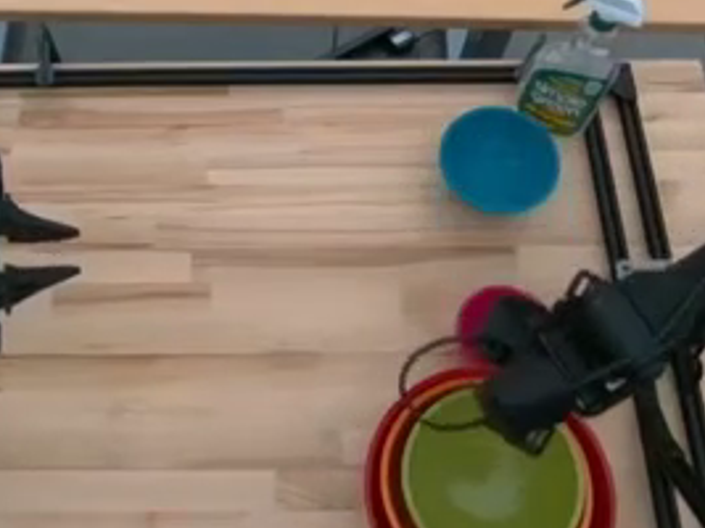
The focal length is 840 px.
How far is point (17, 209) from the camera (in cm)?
80.2
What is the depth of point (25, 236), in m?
0.830
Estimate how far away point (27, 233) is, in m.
0.826
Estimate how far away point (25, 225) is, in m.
0.812
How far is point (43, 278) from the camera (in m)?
0.785
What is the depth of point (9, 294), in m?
0.756
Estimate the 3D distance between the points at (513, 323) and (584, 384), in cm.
13.0
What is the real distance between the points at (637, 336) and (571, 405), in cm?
9.5
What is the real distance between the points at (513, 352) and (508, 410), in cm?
12.1
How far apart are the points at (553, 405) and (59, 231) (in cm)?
47.6
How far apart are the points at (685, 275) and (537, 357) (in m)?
0.131
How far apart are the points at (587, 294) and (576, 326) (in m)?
0.026
